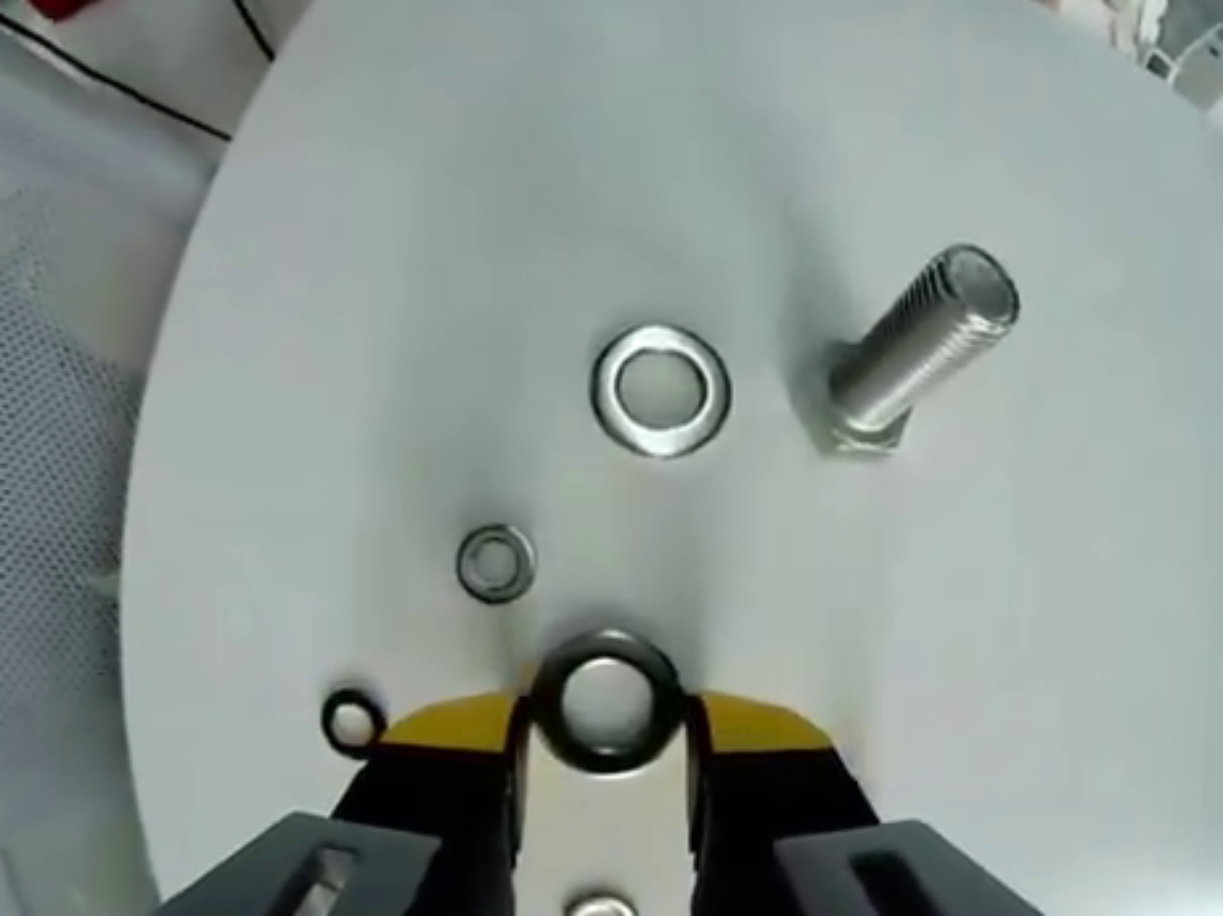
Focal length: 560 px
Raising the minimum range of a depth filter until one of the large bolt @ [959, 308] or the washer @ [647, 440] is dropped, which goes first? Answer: the large bolt
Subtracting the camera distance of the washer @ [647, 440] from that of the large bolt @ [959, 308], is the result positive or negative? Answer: negative
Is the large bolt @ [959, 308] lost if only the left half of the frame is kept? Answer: yes
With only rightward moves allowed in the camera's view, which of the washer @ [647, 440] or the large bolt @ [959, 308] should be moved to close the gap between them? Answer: the washer
